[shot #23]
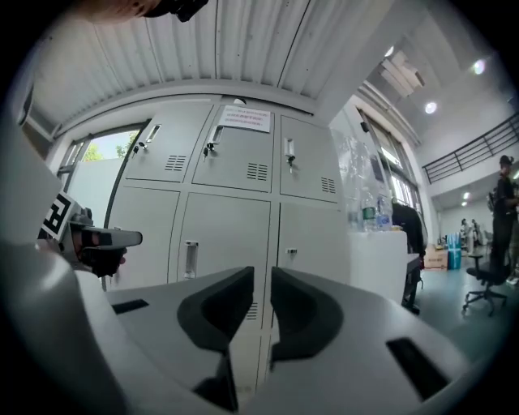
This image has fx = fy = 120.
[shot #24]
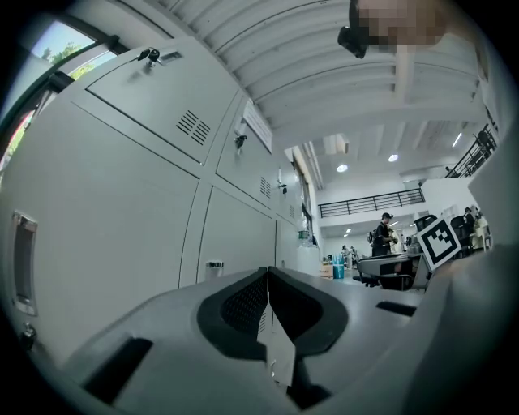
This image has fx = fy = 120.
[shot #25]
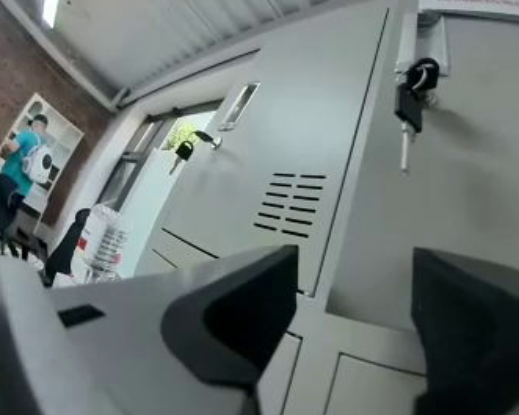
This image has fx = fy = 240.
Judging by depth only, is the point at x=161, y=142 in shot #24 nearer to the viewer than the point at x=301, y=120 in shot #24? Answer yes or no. Yes
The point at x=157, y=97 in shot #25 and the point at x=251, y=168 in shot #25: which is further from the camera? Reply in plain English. I'd go with the point at x=157, y=97 in shot #25.
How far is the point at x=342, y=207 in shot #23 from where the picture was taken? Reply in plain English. Estimated at 45.0 centimetres.
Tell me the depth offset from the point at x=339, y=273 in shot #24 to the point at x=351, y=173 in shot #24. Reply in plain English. Just about 167.9 centimetres.
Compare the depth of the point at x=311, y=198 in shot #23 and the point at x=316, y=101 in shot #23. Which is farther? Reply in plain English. the point at x=316, y=101 in shot #23
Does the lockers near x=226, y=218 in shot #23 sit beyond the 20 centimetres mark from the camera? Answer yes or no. Yes
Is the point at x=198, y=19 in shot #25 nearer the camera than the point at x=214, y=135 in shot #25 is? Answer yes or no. No
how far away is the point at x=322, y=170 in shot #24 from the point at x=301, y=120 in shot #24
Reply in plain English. Close to 451.2 centimetres.
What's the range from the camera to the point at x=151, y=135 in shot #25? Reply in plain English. Estimated at 338.7 centimetres.
